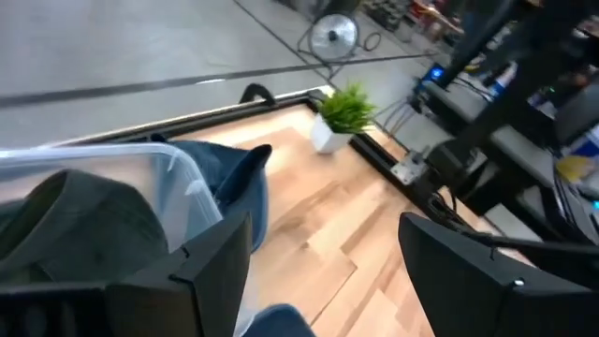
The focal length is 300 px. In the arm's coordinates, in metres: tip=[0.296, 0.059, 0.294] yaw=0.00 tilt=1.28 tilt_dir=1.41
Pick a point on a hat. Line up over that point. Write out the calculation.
Hat: pixel (76, 225)
Going straight down, the gripper lands: below the picture
Error right in the picture ≈ -0.122 m
Error up in the picture ≈ 0.093 m
Picture right, in the arm's axes = (cos(yaw), sin(yaw)) = (cos(0.00), sin(0.00)) = (1.000, 0.000)
Picture up, in the arm's axes = (-sin(yaw), cos(yaw)) = (0.000, 1.000)
Move = error right × picture right + error up × picture up = -0.122 × (1.000, 0.000) + 0.093 × (0.000, 1.000) = (-0.122, 0.093) m
Target = tip + move = (0.296, 0.059) + (-0.122, 0.093) = (0.174, 0.152) m
Distance to move = √((-0.122)² + 0.093²) = 0.153 m
Lined up already (within 0.02 m)? 0.153 ≥ 0.02, so no
